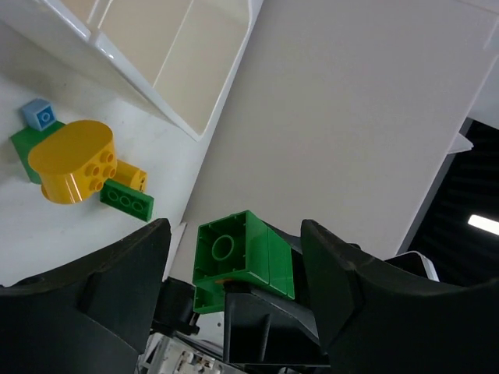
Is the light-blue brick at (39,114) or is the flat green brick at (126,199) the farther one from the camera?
The flat green brick.
